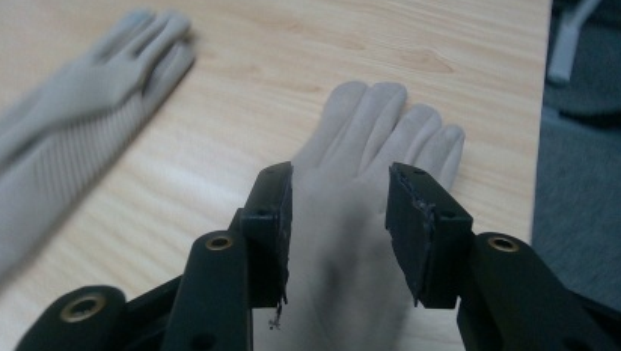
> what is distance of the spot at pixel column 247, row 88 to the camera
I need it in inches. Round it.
Its depth is about 9 in.
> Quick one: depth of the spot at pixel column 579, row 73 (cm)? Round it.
Somewhere near 115 cm.
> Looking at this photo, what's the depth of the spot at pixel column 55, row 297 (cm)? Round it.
14 cm, roughly.
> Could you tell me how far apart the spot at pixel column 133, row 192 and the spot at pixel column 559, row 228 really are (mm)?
I'd say 964 mm.
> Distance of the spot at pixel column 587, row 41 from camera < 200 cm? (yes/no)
Yes.
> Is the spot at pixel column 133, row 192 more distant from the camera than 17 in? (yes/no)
No.
